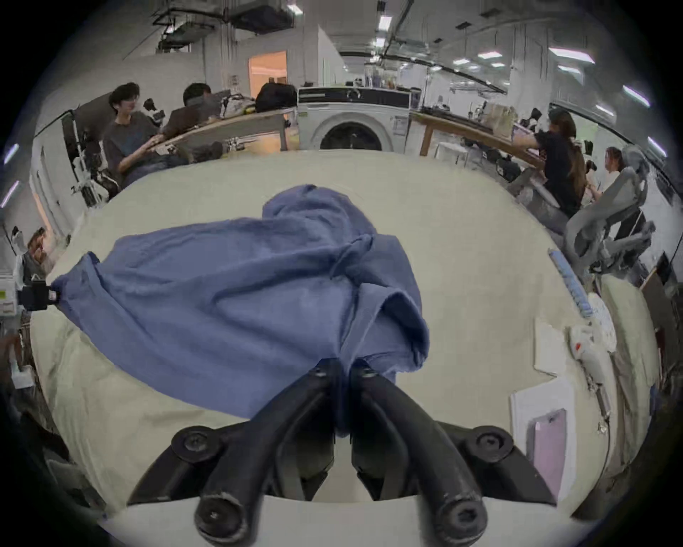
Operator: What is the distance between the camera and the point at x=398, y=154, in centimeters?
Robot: about 73 cm
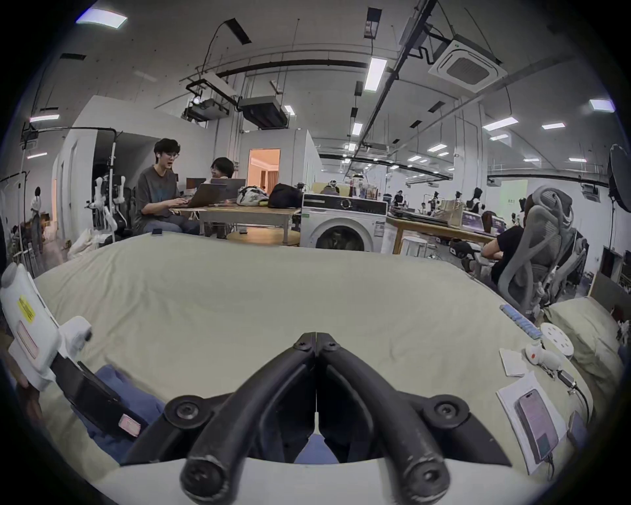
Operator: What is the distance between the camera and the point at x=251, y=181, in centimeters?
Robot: about 606 cm
